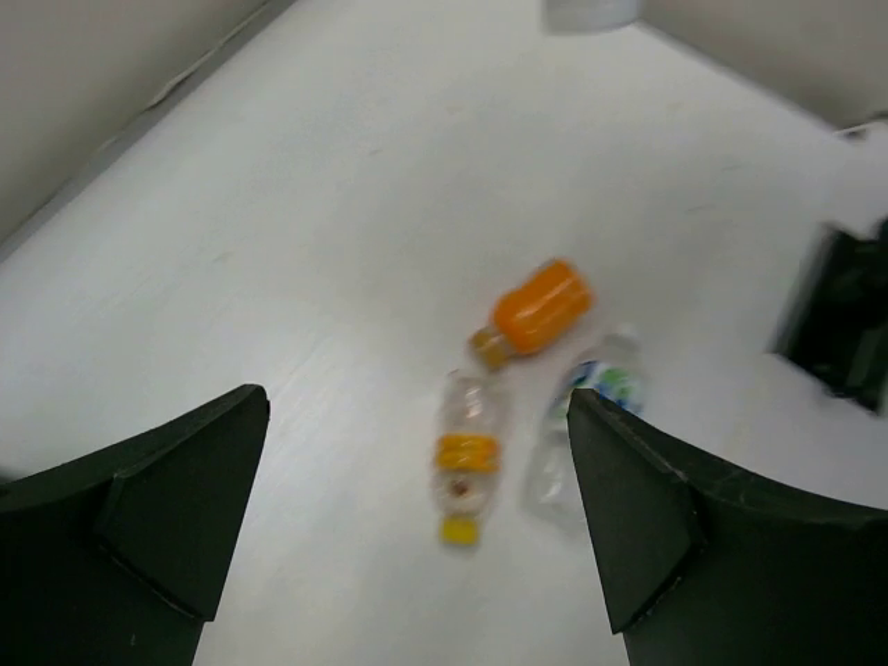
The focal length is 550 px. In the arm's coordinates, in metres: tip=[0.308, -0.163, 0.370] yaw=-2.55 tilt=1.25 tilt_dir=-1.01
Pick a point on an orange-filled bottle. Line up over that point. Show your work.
Orange-filled bottle: at (534, 312)
Going straight down, the gripper lands at: (395, 500)
Error right in the picture: about 0.123 m
Error up in the picture: about 0.164 m
Picture right, in the arm's axes = (cos(yaw), sin(yaw)) = (cos(-2.55), sin(-2.55)) = (-0.830, -0.558)
Picture up, in the arm's axes = (-sin(yaw), cos(yaw)) = (0.558, -0.830)
Move = error right * picture right + error up * picture up = 0.123 * (-0.830, -0.558) + 0.164 * (0.558, -0.830) = (-0.011, -0.205) m
Target = tip + move = (0.308, -0.163) + (-0.011, -0.205) = (0.297, -0.368) m
Distance to move = sqrt((-0.011)^2 + (-0.205)^2) = 0.205 m
Lined up to begin with (within 0.02 m)? 0.205 >= 0.02, so no
